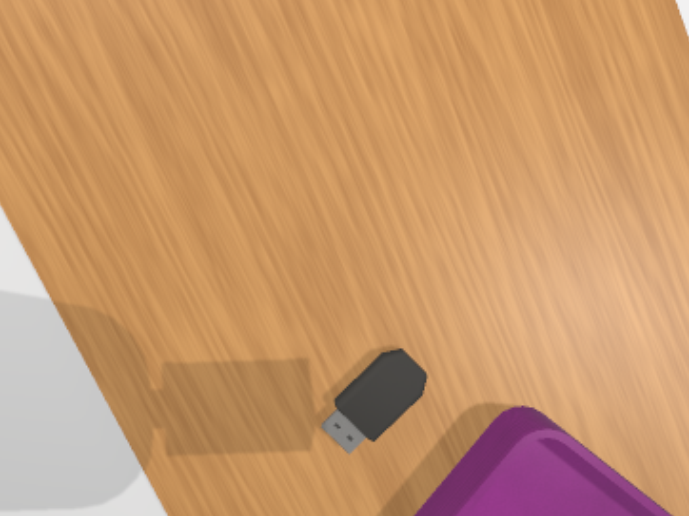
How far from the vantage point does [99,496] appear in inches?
9.00

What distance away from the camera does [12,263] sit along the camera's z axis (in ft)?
0.741

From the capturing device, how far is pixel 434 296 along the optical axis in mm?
225

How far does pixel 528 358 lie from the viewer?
0.741 feet

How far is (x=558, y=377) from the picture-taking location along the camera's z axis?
0.226 m

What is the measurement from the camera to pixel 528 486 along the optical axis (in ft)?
0.736

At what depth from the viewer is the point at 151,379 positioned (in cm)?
22.5

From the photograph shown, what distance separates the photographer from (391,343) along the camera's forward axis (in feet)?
0.739
